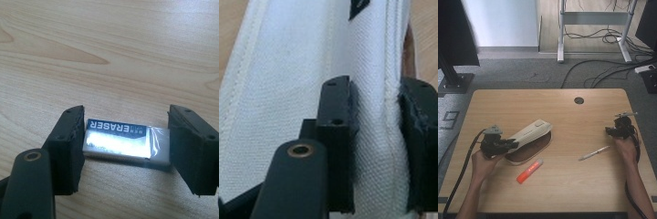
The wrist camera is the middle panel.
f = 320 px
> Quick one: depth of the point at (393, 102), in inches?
4.2
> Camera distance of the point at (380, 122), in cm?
10.0
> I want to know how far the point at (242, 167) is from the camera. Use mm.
160
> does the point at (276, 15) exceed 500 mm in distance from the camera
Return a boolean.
false
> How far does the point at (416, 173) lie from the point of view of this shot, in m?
0.086
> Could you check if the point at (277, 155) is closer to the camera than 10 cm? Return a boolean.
true
